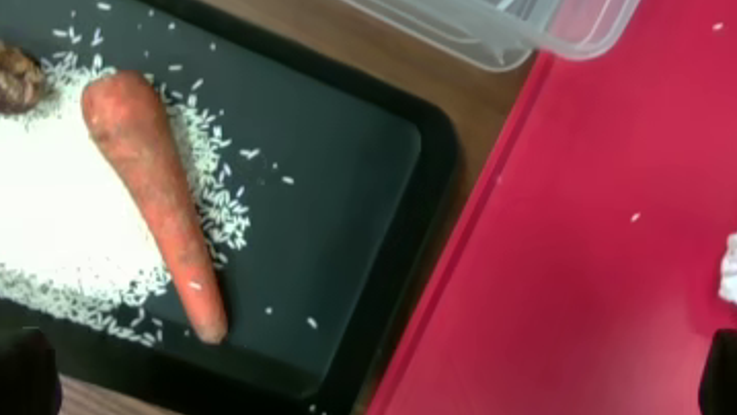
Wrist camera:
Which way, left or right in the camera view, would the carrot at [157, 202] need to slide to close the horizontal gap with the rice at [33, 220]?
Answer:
left
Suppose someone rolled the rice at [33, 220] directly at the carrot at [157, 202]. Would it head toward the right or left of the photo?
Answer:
right
